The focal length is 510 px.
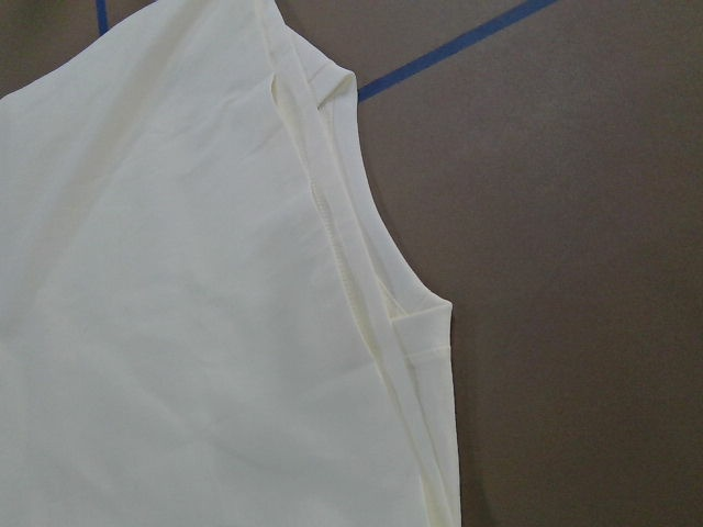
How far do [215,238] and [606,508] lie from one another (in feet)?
0.85

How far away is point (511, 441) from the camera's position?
238 mm

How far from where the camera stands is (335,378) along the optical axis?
0.900 feet

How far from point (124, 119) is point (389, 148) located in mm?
232

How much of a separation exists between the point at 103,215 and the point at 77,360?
107mm

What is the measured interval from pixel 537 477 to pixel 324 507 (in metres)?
0.10

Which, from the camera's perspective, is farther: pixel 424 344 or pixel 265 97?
pixel 265 97

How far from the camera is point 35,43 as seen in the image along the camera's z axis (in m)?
0.49

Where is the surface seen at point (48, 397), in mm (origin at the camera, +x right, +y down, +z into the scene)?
(-206, 92, 343)

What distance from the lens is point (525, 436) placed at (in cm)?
23.6

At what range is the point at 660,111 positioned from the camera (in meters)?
0.26

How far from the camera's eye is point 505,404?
24.3 cm

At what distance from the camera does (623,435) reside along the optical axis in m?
0.22

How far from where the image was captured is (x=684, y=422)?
216 millimetres

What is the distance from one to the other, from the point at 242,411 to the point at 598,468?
183 millimetres

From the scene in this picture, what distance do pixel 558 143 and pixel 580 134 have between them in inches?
0.46

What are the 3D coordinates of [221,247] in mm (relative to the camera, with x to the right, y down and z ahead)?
(-85, -9, 329)

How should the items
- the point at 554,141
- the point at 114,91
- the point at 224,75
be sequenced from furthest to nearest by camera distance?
1. the point at 114,91
2. the point at 224,75
3. the point at 554,141

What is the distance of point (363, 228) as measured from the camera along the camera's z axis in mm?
298

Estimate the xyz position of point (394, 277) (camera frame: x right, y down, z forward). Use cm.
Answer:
(2.3, 0.9, 28.2)

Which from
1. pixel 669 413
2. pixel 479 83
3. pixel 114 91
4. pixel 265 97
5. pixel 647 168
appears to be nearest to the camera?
pixel 669 413

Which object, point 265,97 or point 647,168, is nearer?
point 647,168

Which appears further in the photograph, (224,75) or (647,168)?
(224,75)
